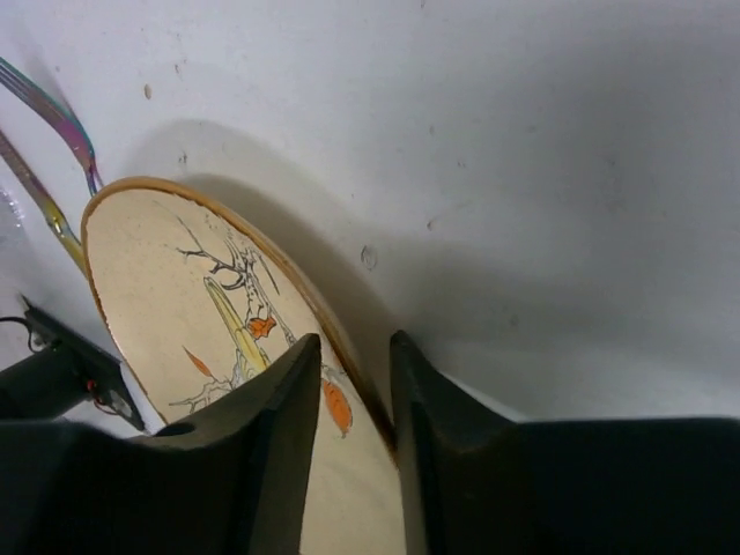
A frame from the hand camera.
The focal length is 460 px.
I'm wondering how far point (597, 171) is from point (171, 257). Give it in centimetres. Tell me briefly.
The distance separating point (171, 257) and point (597, 171) is roughly 16.5 cm.

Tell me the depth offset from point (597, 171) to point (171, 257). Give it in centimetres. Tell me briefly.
The distance from the camera to point (171, 257) exceeds that to point (597, 171) by 10.2 cm.

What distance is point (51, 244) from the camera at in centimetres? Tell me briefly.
Point (51, 244) sits 30.3 cm from the camera.

